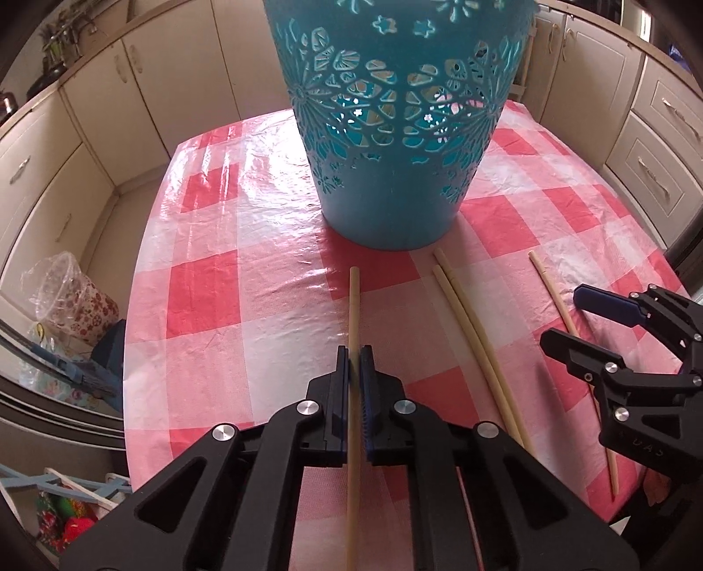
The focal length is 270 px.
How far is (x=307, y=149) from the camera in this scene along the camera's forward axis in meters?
0.132

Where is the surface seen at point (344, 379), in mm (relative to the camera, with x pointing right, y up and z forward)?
(-2, -36, 99)

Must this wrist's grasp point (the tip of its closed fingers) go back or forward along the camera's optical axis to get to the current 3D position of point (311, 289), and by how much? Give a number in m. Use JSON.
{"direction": "forward", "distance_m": 0.027}

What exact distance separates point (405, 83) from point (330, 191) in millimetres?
80

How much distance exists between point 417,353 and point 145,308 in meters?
0.178

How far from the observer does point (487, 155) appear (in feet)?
0.752

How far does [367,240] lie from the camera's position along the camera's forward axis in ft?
0.542

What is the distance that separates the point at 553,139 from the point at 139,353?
0.519 m

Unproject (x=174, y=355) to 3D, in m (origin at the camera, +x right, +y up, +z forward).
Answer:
(-0.105, -0.043, 0.134)

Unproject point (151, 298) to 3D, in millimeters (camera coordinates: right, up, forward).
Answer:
(-138, -10, 152)

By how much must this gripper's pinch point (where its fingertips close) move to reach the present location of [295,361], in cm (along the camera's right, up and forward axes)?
(-2.8, -0.5, 0.5)

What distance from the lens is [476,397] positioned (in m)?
0.121

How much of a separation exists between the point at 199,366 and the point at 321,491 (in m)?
0.094

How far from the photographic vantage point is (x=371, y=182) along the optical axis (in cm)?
12.1

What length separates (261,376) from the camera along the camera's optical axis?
130mm

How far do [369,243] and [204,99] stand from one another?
1.066m

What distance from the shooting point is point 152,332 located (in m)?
0.140

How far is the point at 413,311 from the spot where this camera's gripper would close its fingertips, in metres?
0.045

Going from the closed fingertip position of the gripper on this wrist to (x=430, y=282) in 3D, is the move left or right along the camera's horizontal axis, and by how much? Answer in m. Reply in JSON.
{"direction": "right", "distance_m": 0.049}

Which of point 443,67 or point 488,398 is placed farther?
point 488,398

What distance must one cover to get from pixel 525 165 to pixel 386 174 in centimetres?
21.5

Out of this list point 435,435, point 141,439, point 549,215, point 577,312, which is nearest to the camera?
point 435,435

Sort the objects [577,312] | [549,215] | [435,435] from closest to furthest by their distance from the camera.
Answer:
1. [435,435]
2. [577,312]
3. [549,215]

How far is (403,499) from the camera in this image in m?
0.096

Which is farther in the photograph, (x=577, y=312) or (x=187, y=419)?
(x=577, y=312)

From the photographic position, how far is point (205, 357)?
0.443ft

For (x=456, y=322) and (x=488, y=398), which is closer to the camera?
(x=488, y=398)
